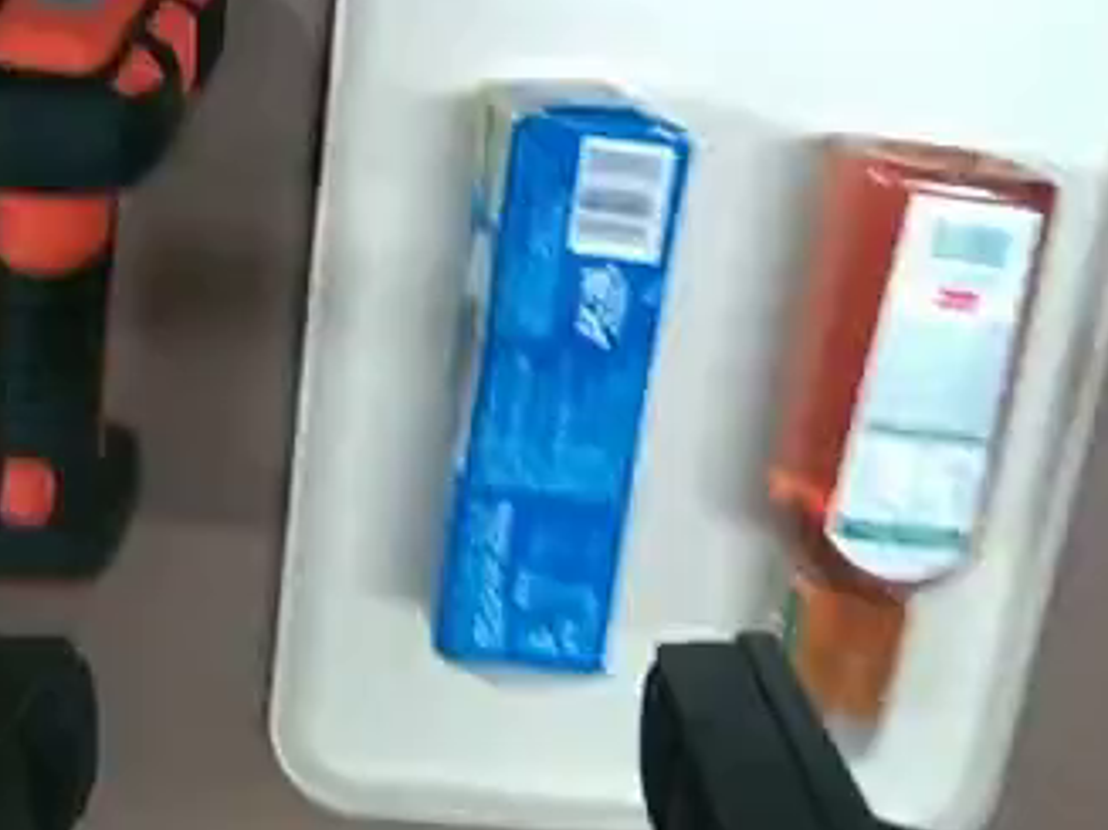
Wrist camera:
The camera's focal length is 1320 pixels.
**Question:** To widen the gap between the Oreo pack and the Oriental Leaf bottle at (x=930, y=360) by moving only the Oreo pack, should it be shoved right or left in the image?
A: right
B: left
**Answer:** B

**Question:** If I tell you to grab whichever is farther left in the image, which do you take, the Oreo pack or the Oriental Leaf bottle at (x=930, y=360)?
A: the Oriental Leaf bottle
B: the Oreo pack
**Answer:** B

